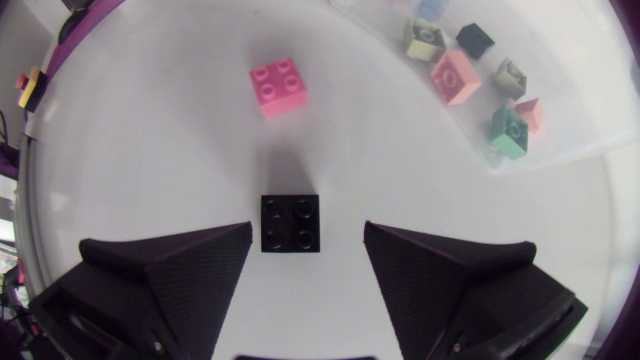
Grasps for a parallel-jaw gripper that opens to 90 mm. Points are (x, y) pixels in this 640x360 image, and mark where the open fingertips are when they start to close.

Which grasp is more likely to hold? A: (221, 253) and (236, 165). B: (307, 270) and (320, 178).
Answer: B

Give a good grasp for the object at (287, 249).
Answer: [[247, 222], [338, 222]]

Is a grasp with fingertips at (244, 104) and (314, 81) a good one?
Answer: Yes

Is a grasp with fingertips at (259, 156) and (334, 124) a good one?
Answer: No

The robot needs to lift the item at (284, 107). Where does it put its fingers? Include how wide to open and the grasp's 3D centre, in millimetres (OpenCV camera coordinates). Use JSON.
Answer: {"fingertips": [[243, 105], [314, 80]], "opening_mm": 53, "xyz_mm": [-22, -53, 150]}

